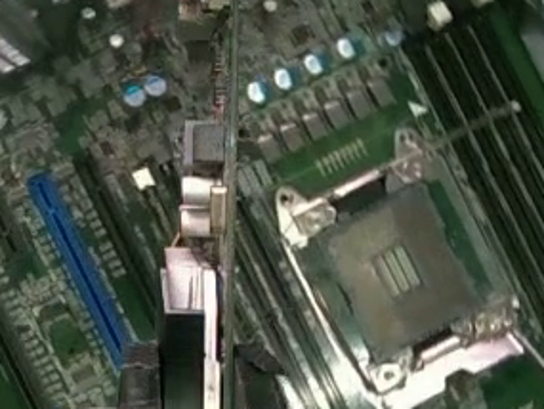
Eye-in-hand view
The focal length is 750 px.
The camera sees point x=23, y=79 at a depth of 29.7 centimetres.
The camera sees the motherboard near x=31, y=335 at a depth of 30.2 centimetres.
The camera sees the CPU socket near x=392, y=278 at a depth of 32.4 centimetres.
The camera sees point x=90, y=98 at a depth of 30.1 centimetres.
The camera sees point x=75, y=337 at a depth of 30.5 centimetres.
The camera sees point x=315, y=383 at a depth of 32.0 centimetres.
